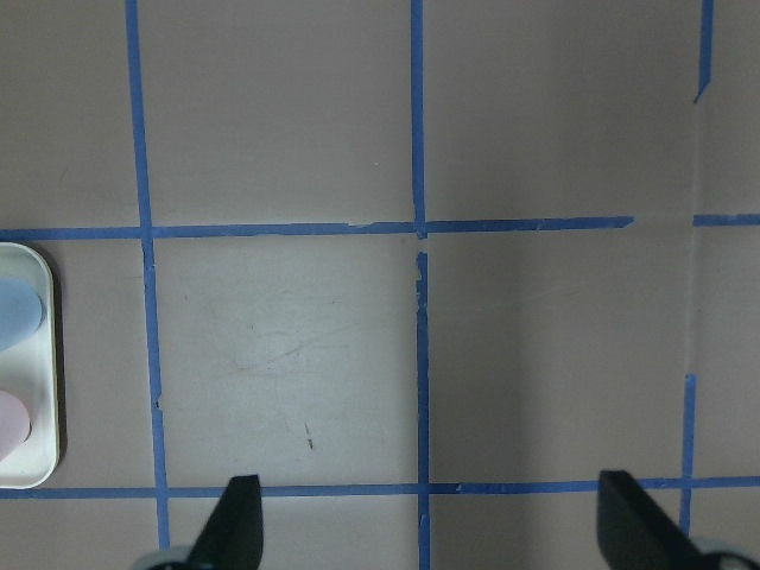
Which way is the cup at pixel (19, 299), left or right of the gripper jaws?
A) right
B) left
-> B
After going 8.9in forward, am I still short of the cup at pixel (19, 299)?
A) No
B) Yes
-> B
